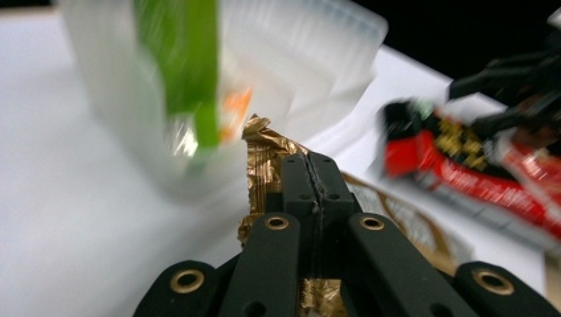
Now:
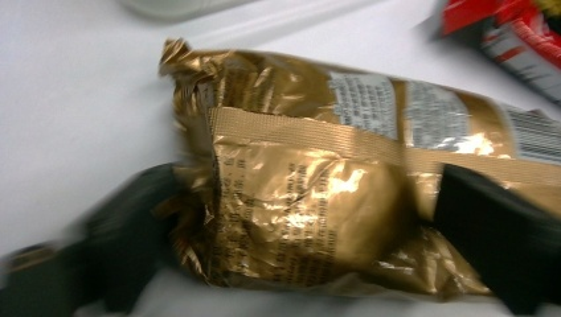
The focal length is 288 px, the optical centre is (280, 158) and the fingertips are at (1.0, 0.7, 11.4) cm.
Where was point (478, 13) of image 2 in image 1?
[408, 164]
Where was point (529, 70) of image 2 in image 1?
[449, 196]
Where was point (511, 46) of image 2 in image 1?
[432, 181]
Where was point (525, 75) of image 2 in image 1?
[449, 200]
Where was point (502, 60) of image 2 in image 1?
[430, 190]
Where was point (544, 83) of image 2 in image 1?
[462, 204]
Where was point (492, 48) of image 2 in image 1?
[422, 183]
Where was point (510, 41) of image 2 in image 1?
[431, 178]
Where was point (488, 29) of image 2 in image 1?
[417, 172]
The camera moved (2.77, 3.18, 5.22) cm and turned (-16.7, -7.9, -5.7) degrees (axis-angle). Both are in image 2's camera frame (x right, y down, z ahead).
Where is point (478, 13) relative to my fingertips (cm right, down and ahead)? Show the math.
In image 1: (408, 164)
Lens distortion: small
Corrected for the turn = (408, 164) rotated by (16.7, 7.9, 5.7) degrees = (467, 92)
Shift in y = 92 - 13 = 79 px
Pixels from centre = 92 - 158 = -66 px
Depth = (focal length * move down - pixels from centre * move ahead) / shift = (288 * 3.18 - (-66) * 5.22) / 79 = (915.84 - (-344.52)) / 79 = 1260.36 / 79 = 16.0 cm
Right of the camera = (x - centre x) * depth / focal length = (478 - 280) * 16.0 / 288 = 11.0 cm
Down from the camera = (y - centre y) * depth / focal length = (13 - 158) * 16.0 / 288 = -8.1 cm
From the fingertips = (right, down, depth) - fingertips = (11.0, -8.1, 16.0) - (1.0, 0.7, 11.4) = (10.0, -8.8, 4.6) cm
Would the fingertips close on that exact spot? no
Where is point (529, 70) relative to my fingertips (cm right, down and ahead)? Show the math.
In image 1: (449, 196)
Lens distortion: small
Corrected for the turn = (449, 196) rotated by (16.7, 7.9, 5.7) degrees = (506, 131)
Shift in y = 131 - 70 = 61 px
Pixels from centre = 131 - 158 = -27 px
Depth = (focal length * move down - pixels from centre * move ahead) / shift = (288 * 3.18 - (-27) * 5.22) / 61 = (915.84 - (-140.94)) / 61 = 1056.78 / 61 = 17.3 cm
Right of the camera ~ 15.1 cm
Down from the camera ~ -5.4 cm
From the fingertips = (right, down, depth) - fingertips = (15.1, -5.4, 17.3) - (1.0, 0.7, 11.4) = (14.1, -6.1, 5.9) cm
Would the fingertips close on that exact spot? no
